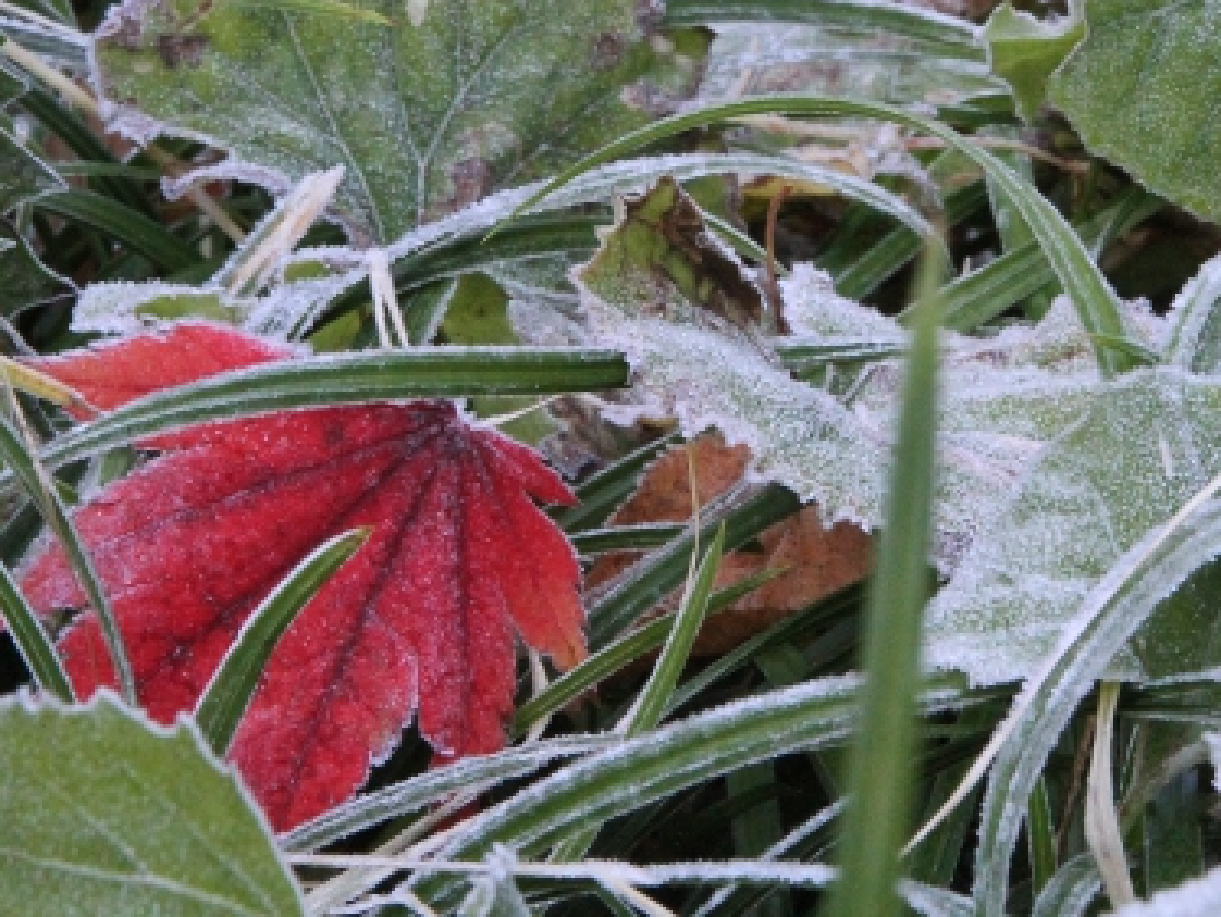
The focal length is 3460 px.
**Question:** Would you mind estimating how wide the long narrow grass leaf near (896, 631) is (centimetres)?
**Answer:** 0.6 cm

